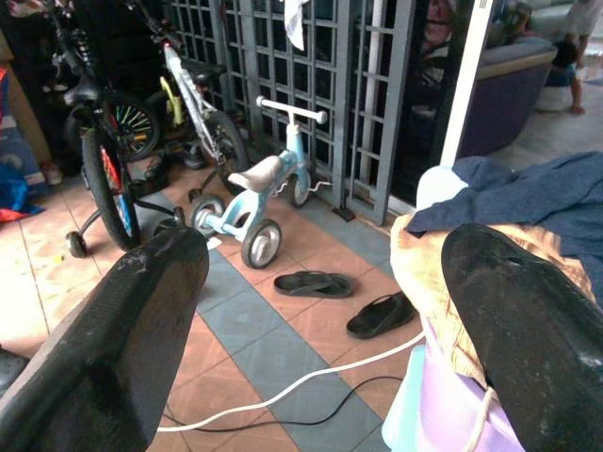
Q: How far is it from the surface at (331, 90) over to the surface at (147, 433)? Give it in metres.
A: 1.329 metres
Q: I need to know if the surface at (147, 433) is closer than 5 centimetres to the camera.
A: no
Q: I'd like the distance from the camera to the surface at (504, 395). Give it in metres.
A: 0.079 metres
